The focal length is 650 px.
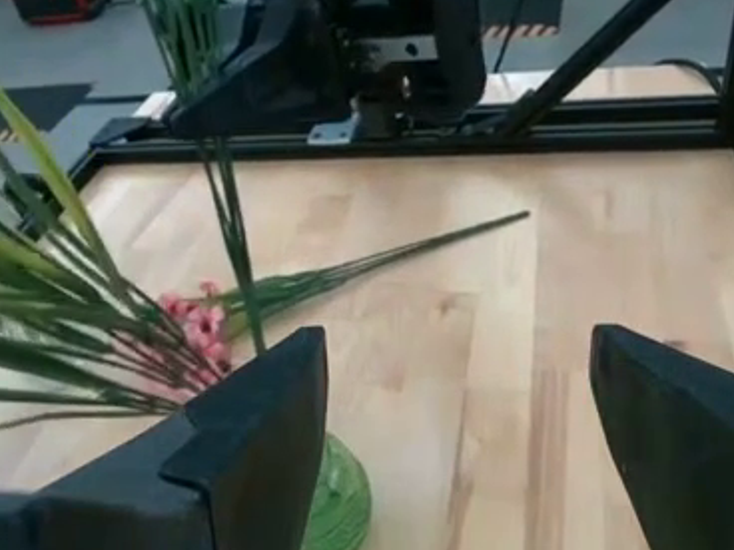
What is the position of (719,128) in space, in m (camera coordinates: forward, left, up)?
(0.626, -0.354, 0.147)

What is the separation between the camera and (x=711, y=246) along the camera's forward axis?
536 millimetres

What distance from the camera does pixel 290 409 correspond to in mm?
84

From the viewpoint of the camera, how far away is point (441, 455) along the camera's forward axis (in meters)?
0.44

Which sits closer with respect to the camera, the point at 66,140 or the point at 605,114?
the point at 605,114

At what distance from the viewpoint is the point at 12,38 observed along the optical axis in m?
4.03

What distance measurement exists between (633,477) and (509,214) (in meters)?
0.55

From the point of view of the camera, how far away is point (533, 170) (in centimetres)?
66.1

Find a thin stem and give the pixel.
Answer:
(234, 246)

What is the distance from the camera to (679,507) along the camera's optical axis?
7.8cm

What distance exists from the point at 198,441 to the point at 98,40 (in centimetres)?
420.9

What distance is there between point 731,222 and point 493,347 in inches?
9.82

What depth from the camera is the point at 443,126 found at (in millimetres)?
733

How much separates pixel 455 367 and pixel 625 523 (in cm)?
16.1

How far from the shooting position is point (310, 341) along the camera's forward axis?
0.10 meters

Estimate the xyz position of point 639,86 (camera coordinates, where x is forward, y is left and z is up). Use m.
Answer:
(0.741, -0.323, 0.223)

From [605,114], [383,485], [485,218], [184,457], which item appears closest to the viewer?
[184,457]

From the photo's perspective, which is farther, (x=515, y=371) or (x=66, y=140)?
(x=66, y=140)
